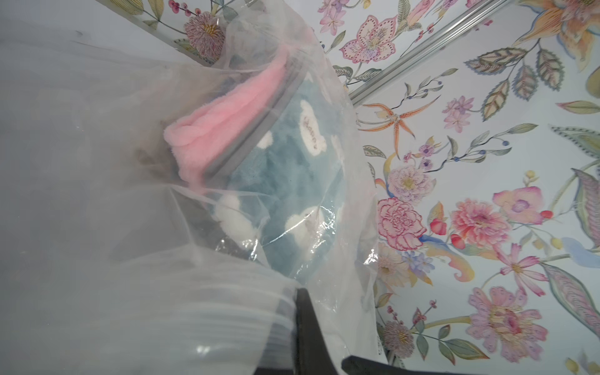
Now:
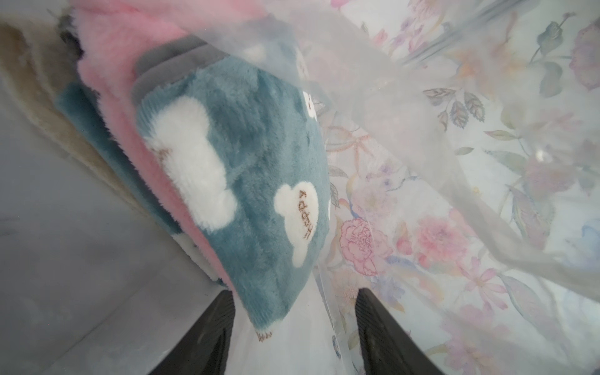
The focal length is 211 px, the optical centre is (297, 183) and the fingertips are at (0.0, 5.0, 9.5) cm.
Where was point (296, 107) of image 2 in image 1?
[298, 163]
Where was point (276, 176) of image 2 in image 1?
[285, 212]
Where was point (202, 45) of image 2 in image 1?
[232, 150]
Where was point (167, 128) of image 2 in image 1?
[220, 211]
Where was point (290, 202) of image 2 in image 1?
[298, 224]
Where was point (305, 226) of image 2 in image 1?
[311, 235]
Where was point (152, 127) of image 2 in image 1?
[213, 211]
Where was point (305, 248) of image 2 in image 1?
[312, 249]
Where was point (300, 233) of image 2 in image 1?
[307, 241]
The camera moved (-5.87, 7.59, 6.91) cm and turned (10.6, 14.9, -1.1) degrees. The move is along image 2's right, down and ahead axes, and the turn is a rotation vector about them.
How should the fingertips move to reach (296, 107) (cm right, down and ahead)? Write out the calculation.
Same point in image 1: (298, 163)
Lens distortion: small
Without the rotation = (298, 163) rotated by (-10.6, -14.9, 1.1) degrees = (242, 202)
Disparity in y = 202 − 107 = 95 px
Pixels from centre = 202 − 183 = 19 px
Depth = (focal length × move down − pixels from centre × move ahead) ÷ disparity = (211 × 7.59 − 19 × 6.91) ÷ 95 = (1601.49 − 131.29) ÷ 95 = 1470.2 ÷ 95 = 15.5 cm
Right of the camera ≈ -0.1 cm
Down from the camera ≈ -5.2 cm
From the fingertips = (right, down, depth) − fingertips = (-0.1, -5.2, 15.5) − (0.0, 5.0, 9.5) = (-0.1, -10.2, 6.0) cm
Between the fingers? no
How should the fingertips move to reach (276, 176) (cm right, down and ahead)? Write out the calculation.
Same point in image 1: (285, 212)
Lens distortion: small
Without the rotation = (285, 212) rotated by (-10.6, -14.9, 1.1) degrees = (225, 255)
Disparity in y = 255 − 176 = 79 px
Pixels from centre = 255 − 183 = 72 px
Depth = (focal length × move down − pixels from centre × move ahead) ÷ disparity = (211 × 7.59 − 72 × 6.91) ÷ 79 = (1601.49 − 497.52) ÷ 79 = 1103.97 ÷ 79 = 14.0 cm
Right of the camera = (x − centre x) × depth ÷ focal length = (276 − 297) × 14.0 ÷ 211 = -1.4 cm
Down from the camera = (y − centre y) × depth ÷ focal length = (176 − 183) × 14.0 ÷ 211 = -0.5 cm
From the fingertips = (right, down, depth) − fingertips = (-1.4, -0.5, 14.0) − (0.0, 5.0, 9.5) = (-1.4, -5.5, 4.5) cm
Between the fingers? no
